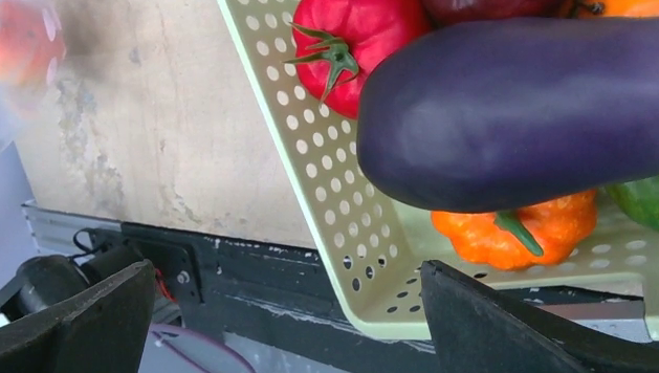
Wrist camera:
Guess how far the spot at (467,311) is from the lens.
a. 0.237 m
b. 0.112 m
b. 0.112 m
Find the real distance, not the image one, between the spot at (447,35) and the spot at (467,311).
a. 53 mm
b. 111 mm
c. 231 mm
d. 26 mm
b. 111 mm
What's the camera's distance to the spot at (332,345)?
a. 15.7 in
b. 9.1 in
a. 15.7 in
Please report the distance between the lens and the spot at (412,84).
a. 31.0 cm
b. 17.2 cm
b. 17.2 cm
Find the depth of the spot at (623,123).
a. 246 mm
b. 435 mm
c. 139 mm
c. 139 mm
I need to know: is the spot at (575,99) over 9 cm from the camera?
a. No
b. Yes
b. Yes
